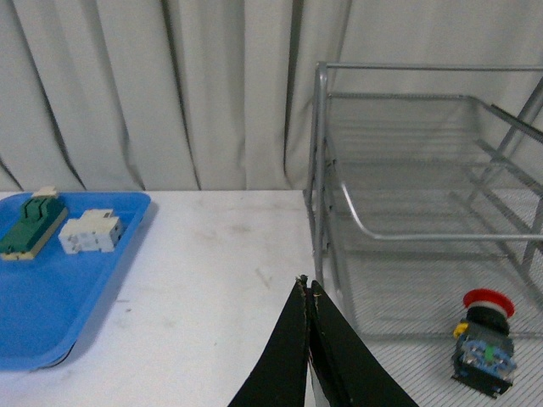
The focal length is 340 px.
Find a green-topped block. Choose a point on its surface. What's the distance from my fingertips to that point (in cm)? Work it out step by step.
Where the fingertips would meet: pixel (301, 279), depth ≈ 10.2 cm
Green-topped block: pixel (33, 224), depth ≈ 51.5 cm
Forward = object depth − fingertip depth = 51.5 − 10.2 = 41.3 cm
Right of the fingertips ≈ -37.4 cm
Down from the fingertips ≈ 0.3 cm
Distance = √(forward² + right² + down²) = √(41.3² + (-37.4)² + 0.3²) = 55.7 cm
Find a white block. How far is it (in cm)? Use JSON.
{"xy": [89, 233], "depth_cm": 49.0}
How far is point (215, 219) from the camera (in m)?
0.58
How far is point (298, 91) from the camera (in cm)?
52.8
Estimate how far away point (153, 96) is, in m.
0.53
